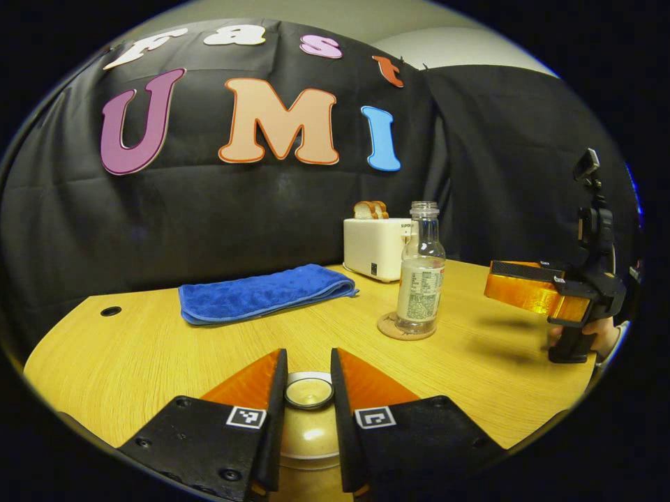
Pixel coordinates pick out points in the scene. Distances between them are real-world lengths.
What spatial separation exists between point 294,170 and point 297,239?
23.1 cm

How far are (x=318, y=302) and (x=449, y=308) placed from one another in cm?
25.2

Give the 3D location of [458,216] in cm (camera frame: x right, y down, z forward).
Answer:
(53.6, -16.8, 84.7)

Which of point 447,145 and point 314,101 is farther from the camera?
point 447,145

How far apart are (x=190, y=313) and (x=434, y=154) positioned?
107.7cm

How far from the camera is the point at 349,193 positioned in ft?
2.32

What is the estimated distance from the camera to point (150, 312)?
33.0cm

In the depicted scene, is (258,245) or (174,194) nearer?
(174,194)

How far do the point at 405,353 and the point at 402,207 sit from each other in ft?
2.28

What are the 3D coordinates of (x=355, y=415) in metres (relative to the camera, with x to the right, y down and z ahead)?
(0.010, 0.070, 0.062)

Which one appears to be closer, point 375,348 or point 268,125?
point 375,348

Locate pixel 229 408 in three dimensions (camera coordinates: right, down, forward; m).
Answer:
(-0.038, 0.069, 0.058)

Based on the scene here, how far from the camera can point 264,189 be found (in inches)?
22.20

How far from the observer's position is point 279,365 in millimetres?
115

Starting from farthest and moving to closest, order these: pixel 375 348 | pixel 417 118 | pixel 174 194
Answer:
pixel 417 118 > pixel 174 194 > pixel 375 348

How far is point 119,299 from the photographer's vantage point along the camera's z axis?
36.2cm

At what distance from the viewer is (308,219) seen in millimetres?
653

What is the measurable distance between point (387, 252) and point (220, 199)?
1.458 ft

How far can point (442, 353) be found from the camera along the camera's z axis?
227 mm

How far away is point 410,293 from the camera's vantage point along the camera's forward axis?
276mm

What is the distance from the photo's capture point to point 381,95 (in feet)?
2.33

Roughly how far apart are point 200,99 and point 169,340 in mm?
666

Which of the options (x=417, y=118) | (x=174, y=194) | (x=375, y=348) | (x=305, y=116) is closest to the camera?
(x=375, y=348)
